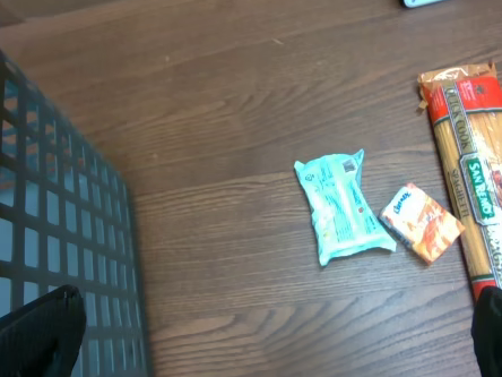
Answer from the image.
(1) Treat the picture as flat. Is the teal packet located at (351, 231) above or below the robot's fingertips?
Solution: In the picture, the teal packet located at (351, 231) is above the robot's fingertips.
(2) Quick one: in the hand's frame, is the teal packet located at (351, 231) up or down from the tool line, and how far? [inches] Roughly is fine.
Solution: The gripper should go 6 inches down.
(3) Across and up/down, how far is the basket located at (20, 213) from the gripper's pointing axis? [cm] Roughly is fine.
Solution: Shift 16 centimeters to the left and 5 centimeters down.
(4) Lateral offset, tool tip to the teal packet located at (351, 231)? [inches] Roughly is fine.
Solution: It comes to 3 inches to the right.
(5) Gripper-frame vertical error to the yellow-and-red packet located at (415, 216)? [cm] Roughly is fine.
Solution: You'd move 14 centimeters down.
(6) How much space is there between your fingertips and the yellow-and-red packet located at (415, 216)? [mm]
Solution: That's about 331 millimeters.
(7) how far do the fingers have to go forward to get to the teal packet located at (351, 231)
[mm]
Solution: 256 millimeters in the pointing direction.
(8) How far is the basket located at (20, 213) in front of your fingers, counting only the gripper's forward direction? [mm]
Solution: The basket located at (20, 213): 131 millimeters.
